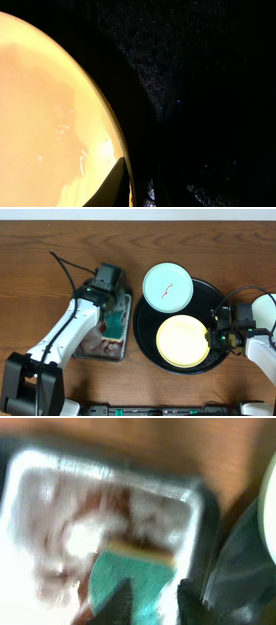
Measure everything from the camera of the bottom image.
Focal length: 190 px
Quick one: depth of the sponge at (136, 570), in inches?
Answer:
The camera is separated from the sponge at (136, 570) by 6.2 inches.
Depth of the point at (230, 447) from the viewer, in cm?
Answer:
The camera sees the point at (230, 447) at a depth of 17.6 centimeters.
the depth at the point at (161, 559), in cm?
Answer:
The point at (161, 559) is at a depth of 16.7 centimeters.
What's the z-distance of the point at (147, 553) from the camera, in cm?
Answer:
Relative to the camera, the point at (147, 553) sits at a depth of 16.9 centimeters.
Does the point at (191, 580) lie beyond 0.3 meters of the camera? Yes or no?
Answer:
no
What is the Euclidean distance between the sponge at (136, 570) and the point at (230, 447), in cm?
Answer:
Straight-line distance, the sponge at (136, 570) to the point at (230, 447): 14.8 centimeters.
